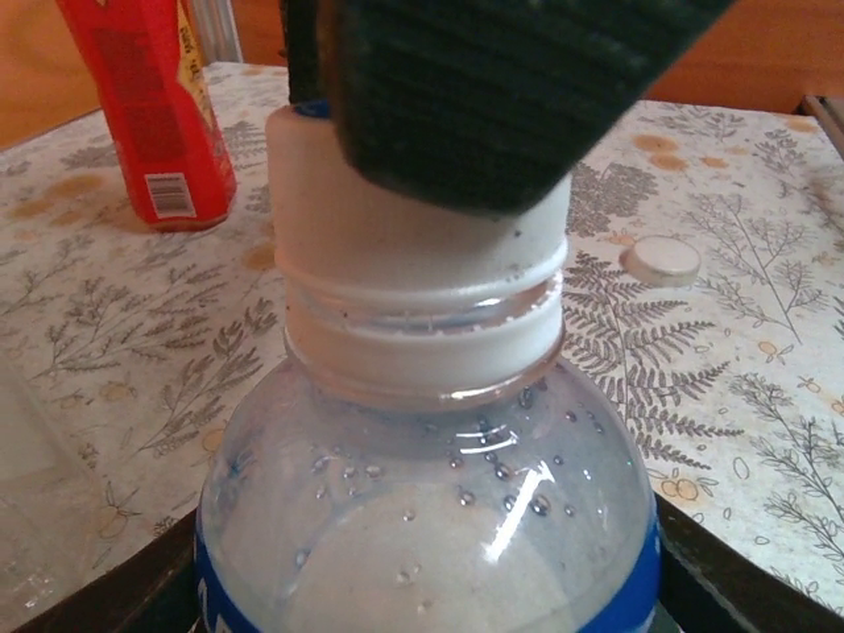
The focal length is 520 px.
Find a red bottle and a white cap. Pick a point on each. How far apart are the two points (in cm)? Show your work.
Red bottle: at (147, 104), depth ≈ 29.4 cm
White cap: at (662, 259), depth ≈ 29.7 cm
Gap in the image plane ≈ 31.1 cm
Depth gap = 29.7 - 29.4 = 0.3 cm
Total distance = √(gap in the image plane² + depth gap²) = √(31.1² + 0.3²) = 31.1 cm
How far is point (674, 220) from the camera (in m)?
0.353
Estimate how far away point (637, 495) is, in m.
0.067
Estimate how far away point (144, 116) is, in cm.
29.8
